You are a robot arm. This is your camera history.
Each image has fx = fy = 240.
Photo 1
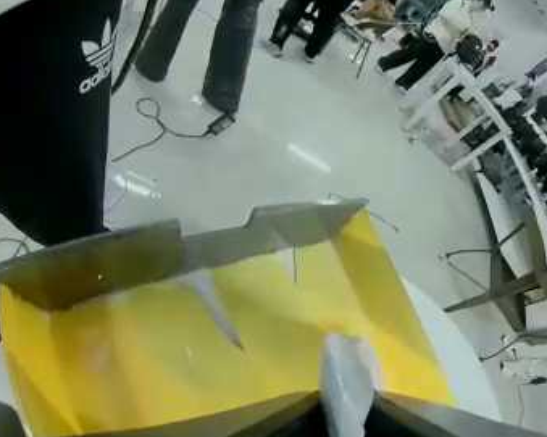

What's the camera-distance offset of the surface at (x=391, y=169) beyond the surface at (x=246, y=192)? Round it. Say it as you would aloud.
fifty-three centimetres
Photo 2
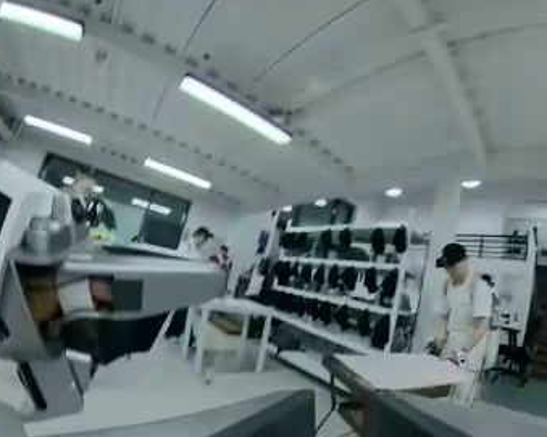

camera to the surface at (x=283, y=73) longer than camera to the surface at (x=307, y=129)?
no
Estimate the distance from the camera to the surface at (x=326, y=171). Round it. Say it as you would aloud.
three hundred twenty-six centimetres
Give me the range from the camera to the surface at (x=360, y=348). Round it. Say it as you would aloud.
one hundred ninety-three centimetres
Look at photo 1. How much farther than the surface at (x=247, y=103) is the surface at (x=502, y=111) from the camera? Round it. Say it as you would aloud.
seventy centimetres
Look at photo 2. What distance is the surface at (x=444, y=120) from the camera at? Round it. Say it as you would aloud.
one hundred ninety-one centimetres
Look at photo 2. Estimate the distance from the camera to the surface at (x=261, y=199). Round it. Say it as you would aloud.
four hundred ninety-nine centimetres
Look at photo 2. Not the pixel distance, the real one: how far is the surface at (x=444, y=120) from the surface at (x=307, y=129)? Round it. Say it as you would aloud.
one hundred fifty-one centimetres
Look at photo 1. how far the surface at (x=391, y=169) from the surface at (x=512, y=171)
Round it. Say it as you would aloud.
two hundred fifty-seven centimetres
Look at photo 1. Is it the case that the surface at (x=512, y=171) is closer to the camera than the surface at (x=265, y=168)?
no
